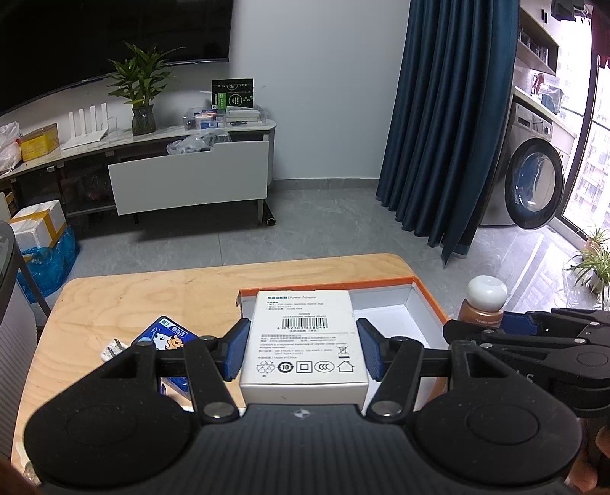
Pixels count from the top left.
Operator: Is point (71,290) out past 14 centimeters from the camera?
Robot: yes
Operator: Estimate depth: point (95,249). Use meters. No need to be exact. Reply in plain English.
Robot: The z-distance from the camera to point (95,249) is 1.03 meters.
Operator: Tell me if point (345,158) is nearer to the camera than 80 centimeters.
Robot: no
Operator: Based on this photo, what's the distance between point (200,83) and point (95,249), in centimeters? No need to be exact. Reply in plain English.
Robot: Point (200,83) and point (95,249) sit about 92 centimeters from each other.
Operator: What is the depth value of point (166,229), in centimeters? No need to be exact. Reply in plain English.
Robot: The estimated depth of point (166,229) from the camera is 120 centimeters.
